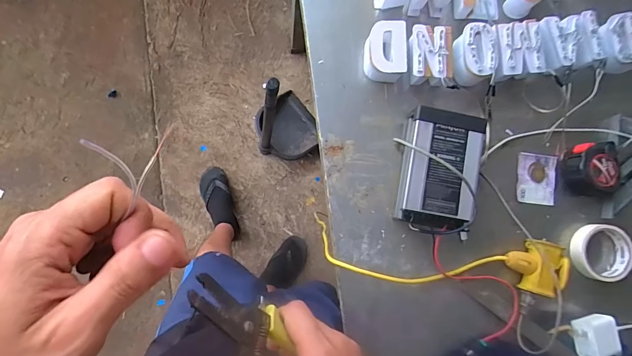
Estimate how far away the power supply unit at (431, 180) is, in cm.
54.9
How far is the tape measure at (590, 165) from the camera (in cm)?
60.2
